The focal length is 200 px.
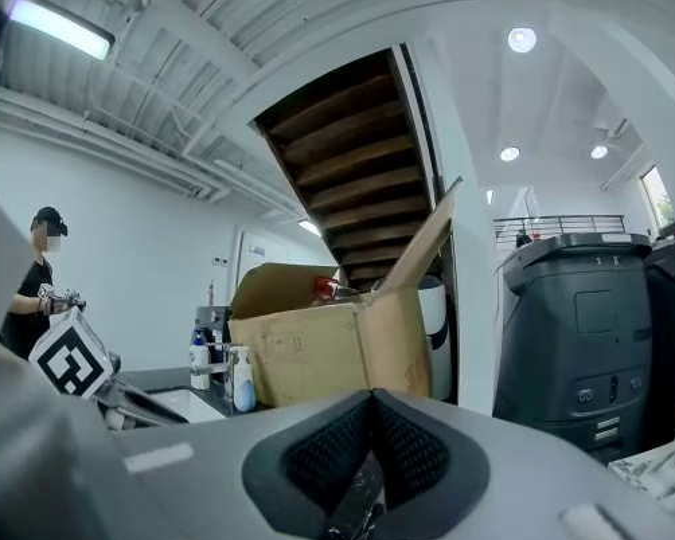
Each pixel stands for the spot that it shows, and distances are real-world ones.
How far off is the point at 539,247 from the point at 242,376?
0.93 m

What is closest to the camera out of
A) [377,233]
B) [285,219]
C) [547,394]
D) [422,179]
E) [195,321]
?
[547,394]

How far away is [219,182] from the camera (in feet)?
7.27

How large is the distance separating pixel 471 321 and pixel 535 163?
6105 mm

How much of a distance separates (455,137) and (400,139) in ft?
3.50

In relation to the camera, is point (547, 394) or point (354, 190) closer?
point (547, 394)

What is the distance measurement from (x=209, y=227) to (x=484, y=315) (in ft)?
9.84

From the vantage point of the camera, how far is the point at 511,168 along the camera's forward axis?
3.76 m

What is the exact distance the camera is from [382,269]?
246.0 cm

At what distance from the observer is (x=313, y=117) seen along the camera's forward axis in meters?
1.52

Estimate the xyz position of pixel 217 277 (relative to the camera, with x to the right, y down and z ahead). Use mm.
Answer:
(-1572, 70, 2546)

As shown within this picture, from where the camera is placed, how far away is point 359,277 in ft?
8.69

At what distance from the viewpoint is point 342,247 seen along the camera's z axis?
2.42m

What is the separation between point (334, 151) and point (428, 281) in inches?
54.86

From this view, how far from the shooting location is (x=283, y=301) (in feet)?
2.70

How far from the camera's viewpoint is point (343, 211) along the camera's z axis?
216.6cm

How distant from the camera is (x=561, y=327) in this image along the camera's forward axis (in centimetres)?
35.2

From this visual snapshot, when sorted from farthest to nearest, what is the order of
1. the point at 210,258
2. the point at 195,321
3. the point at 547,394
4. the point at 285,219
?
the point at 285,219, the point at 210,258, the point at 195,321, the point at 547,394

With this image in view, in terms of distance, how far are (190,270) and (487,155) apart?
5996 millimetres

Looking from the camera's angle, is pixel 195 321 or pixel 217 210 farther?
pixel 217 210

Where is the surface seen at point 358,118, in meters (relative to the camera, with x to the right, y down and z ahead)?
(0.123, -1.193, 1.433)

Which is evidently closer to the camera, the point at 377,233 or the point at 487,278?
the point at 487,278

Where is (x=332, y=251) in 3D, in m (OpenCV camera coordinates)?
(-0.058, -0.218, 2.461)
